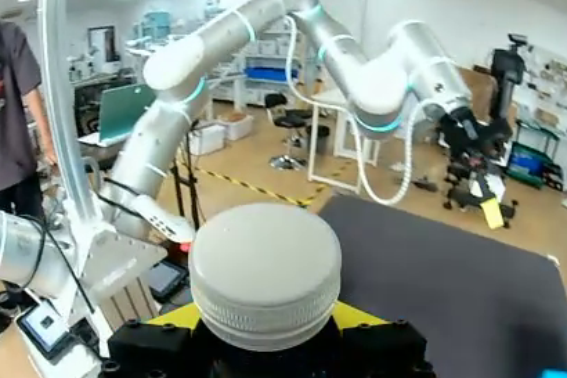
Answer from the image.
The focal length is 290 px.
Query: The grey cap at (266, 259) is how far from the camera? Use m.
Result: 0.086 metres.
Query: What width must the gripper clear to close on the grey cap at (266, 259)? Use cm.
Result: I'd say 4.4 centimetres.
